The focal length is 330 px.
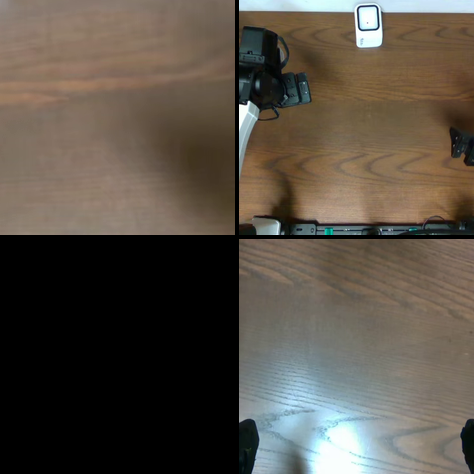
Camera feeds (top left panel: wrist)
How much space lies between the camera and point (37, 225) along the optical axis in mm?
294

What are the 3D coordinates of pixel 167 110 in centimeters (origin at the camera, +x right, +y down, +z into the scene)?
(4.7, -0.7, 32.2)

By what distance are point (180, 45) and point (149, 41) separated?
0.108ft

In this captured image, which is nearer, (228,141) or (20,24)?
(228,141)

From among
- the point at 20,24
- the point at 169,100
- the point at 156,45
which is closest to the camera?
the point at 169,100

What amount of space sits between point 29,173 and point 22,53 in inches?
5.93

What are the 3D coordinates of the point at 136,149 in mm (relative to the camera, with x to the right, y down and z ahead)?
(18, 30, 310)

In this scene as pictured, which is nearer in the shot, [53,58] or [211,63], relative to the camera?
[211,63]

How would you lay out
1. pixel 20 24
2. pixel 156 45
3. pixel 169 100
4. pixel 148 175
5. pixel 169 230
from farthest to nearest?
pixel 20 24 > pixel 156 45 > pixel 169 100 > pixel 148 175 > pixel 169 230

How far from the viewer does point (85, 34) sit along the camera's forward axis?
0.382 meters

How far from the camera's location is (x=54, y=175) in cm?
31.3

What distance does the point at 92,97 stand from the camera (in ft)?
1.128

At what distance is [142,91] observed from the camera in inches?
13.23

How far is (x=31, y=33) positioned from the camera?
15.71 inches

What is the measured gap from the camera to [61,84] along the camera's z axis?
358 millimetres

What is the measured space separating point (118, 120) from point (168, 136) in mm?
52

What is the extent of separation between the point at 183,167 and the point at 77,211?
0.103 metres

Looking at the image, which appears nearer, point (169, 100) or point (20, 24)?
point (169, 100)

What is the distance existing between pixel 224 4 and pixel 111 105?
0.550 feet

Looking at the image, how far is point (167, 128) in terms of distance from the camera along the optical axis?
314mm

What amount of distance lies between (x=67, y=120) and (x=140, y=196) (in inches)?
4.29

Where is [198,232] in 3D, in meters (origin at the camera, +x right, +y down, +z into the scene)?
(0.065, 0.094, 0.269)

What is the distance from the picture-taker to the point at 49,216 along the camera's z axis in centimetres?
29.6
